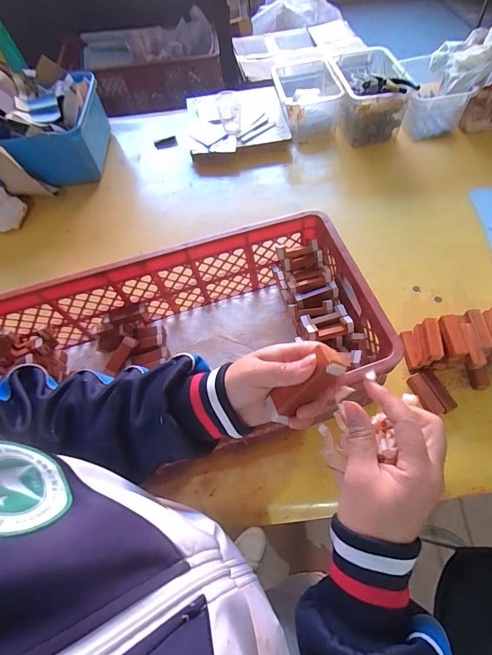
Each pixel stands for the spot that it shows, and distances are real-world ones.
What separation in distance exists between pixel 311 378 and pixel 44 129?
91.9 cm

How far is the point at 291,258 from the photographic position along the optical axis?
624mm

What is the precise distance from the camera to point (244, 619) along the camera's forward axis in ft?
0.722

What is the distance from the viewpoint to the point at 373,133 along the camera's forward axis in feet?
2.938

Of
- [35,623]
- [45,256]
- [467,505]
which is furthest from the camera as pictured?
[467,505]

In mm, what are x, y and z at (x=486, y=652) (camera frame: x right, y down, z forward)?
(449, 598, 561)

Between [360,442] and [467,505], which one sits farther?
[467,505]

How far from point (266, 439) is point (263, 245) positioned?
0.347 metres

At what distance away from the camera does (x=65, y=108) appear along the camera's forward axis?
2.953 ft

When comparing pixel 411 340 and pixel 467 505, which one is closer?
pixel 411 340

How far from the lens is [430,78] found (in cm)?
93.5

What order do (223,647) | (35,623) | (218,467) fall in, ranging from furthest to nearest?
(218,467), (223,647), (35,623)

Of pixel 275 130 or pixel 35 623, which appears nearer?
pixel 35 623

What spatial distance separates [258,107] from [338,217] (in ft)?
1.508

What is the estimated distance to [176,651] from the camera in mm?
185

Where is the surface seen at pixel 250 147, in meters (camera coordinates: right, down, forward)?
(0.028, -0.510, 0.925)

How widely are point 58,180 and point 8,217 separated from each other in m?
0.166

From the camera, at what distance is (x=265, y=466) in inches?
21.75

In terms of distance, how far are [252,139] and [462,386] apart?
2.699 feet

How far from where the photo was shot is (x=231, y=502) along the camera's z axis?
534 millimetres

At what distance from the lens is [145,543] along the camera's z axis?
21.4 cm

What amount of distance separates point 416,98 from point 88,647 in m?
1.197

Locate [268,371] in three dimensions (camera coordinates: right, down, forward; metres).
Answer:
(0.023, 0.035, 0.267)
